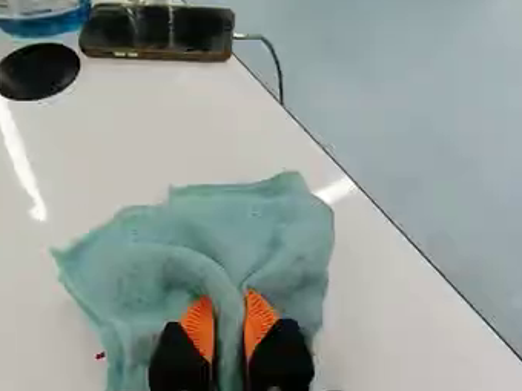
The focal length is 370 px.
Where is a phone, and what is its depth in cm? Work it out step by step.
Pixel: (128, 32)
Opposite edges: (82, 29), (232, 34)
Size in pixels = sqrt((232 - 82)^2 + (34 - 29)^2) = 150 px
Physical size: about 16.3 cm
Distance = focal length * physical size / size in pixels = 370 * 16.3 / 150 = 40.2 cm
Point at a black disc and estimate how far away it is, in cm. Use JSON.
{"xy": [39, 71], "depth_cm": 37.9}
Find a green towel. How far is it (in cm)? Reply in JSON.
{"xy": [220, 239], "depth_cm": 16.6}
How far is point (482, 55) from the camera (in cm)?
158.4
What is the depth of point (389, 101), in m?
1.46
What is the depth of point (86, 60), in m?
0.39
